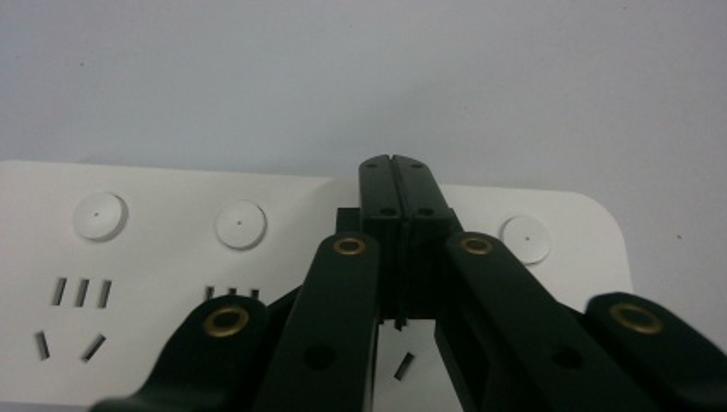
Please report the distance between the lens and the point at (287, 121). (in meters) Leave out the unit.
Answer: 0.157
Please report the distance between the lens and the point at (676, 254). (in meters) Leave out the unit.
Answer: 0.143
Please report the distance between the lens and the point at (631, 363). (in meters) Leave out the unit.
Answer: 0.052
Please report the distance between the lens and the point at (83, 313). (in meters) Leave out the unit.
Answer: 0.102
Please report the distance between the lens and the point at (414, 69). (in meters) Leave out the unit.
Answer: 0.166
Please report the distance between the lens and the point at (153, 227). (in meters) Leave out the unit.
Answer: 0.110
